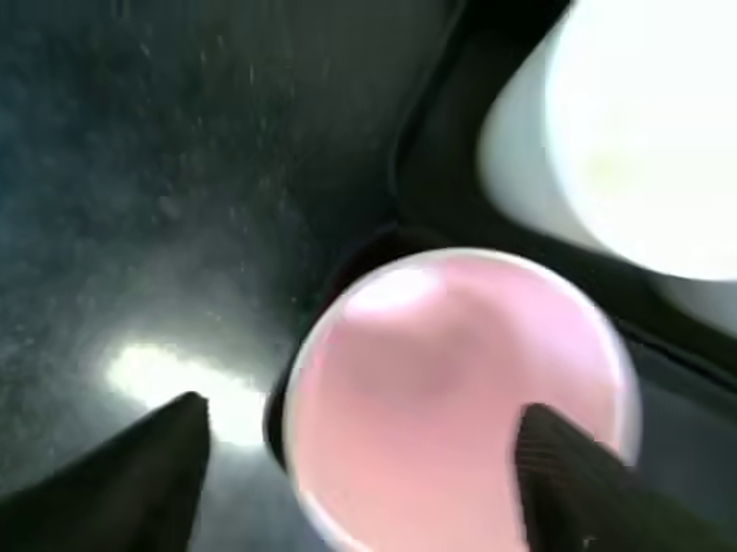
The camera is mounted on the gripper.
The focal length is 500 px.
> Ranking point (x=241, y=345) and point (x=688, y=68) by distance from the camera, which comes out farther?
point (x=241, y=345)
> How far does the camera sit from point (x=221, y=138)? (Unit: cm) A rough figure will do. Digits only.
18
> Check which of point (x=654, y=31) and point (x=691, y=503) is farther from the camera.
point (x=691, y=503)
> Give me the depth of point (x=508, y=235). (Unit: cm) A rough figure will do. Digits only.
20
> How far is point (x=48, y=209) from me, looking through this camera? (Unit: cm) A rough figure will do. Digits only.
18
